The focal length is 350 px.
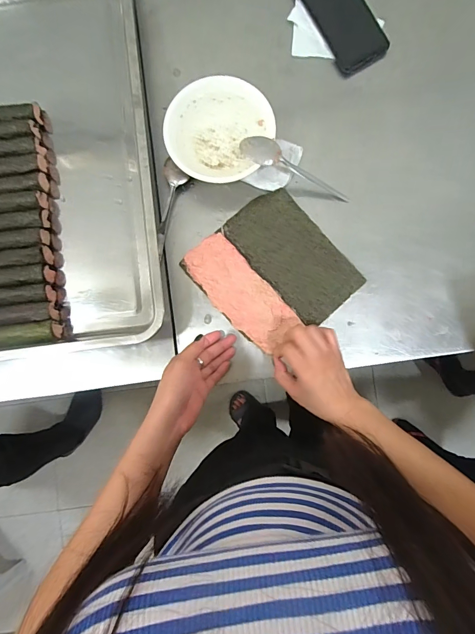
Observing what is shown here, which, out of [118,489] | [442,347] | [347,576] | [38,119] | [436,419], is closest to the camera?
[347,576]

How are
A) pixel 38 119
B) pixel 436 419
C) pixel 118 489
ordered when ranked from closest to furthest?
pixel 118 489, pixel 38 119, pixel 436 419

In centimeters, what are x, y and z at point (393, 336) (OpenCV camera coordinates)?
(21.9, 2.8, 48.0)

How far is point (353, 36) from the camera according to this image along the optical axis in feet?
1.694

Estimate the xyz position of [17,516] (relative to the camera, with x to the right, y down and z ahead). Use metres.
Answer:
(-0.812, 0.740, 1.312)

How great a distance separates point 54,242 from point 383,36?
22.27 inches

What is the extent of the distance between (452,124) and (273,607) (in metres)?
0.613

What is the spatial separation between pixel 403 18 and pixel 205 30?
0.294 meters

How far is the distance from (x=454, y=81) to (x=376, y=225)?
23.7cm

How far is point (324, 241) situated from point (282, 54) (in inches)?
11.40

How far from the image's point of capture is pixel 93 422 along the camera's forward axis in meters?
1.219

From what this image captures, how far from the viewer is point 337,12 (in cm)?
51.8

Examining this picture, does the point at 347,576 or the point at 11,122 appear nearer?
the point at 347,576

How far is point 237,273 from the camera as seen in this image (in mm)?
491

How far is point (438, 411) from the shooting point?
117.5 centimetres

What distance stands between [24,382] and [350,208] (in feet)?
1.793

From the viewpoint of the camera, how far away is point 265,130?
1.574ft

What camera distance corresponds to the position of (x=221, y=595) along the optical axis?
0.516 feet

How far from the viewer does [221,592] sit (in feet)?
0.522

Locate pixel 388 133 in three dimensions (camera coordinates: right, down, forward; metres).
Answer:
(0.218, -0.264, 0.505)

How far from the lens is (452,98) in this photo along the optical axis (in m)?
0.502

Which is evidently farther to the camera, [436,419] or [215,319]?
[436,419]

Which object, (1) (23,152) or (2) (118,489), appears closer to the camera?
(2) (118,489)
